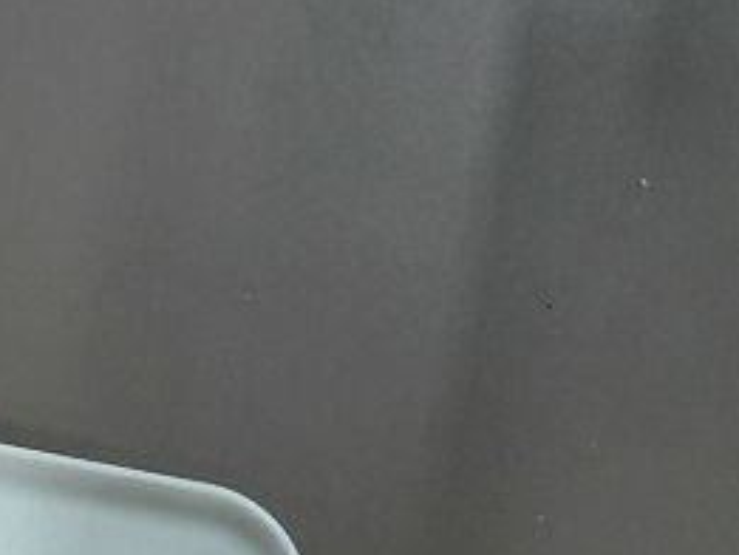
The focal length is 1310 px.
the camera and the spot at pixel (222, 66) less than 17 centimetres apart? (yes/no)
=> no
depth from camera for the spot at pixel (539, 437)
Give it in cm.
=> 37.2
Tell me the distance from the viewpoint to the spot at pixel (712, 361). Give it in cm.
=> 37.6
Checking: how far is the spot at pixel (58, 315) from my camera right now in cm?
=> 38.3
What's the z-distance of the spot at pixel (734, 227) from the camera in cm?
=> 38.4
